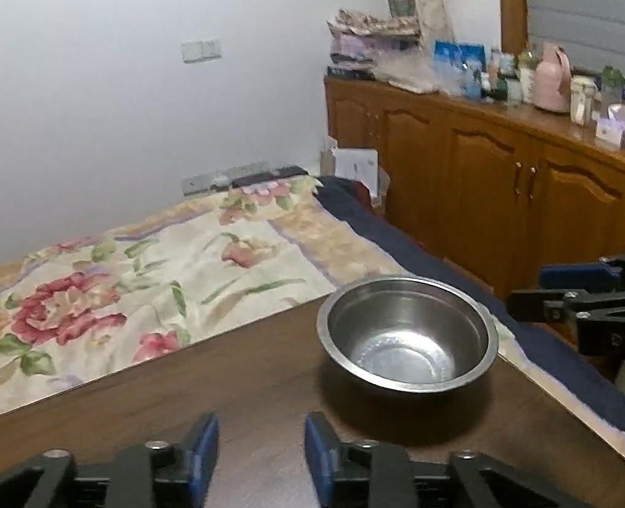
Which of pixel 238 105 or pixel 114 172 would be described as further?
pixel 238 105

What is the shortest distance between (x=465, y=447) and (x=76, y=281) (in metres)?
0.971

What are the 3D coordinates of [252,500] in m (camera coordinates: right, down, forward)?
(-0.033, 0.143, 0.237)

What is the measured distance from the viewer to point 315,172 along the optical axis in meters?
2.235

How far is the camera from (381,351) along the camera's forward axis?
0.352m

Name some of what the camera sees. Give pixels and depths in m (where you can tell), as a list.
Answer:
- steel bowl (408, 335): 0.367 m
- bare brown table (26, 446)

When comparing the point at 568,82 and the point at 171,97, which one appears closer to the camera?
the point at 568,82

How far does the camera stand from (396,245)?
1.083 meters

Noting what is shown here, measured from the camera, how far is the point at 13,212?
1.628 meters

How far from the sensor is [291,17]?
1934mm

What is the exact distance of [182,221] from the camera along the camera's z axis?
1201 mm

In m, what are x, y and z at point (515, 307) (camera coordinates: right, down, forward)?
(0.117, 0.027, 0.244)

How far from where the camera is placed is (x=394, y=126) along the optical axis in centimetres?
181.4

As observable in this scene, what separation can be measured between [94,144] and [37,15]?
62.5cm

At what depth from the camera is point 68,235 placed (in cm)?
180.7

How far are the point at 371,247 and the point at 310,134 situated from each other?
1.311 metres

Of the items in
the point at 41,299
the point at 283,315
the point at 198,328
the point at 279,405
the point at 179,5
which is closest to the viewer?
the point at 279,405

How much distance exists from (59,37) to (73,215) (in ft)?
2.558
